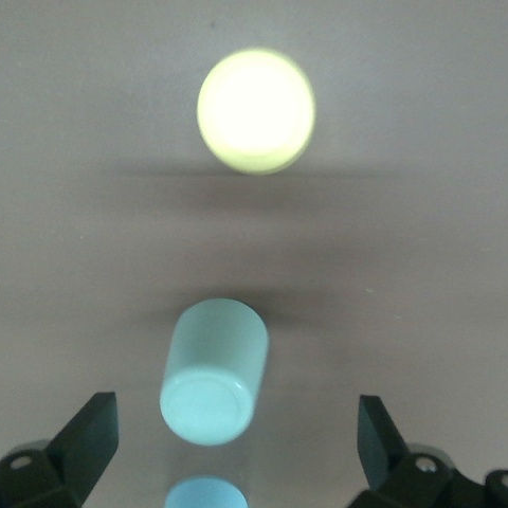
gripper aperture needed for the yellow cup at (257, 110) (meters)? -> Approx. 0.058 meters.
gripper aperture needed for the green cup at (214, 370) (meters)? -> Approx. 0.062 meters.
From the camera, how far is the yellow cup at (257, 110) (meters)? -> Approx. 0.193 meters.
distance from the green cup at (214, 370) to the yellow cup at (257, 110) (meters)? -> Approx. 0.147 meters.
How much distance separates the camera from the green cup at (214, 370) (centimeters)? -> Approx. 24.1 centimeters.
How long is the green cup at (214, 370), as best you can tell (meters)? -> Approx. 0.103 meters.
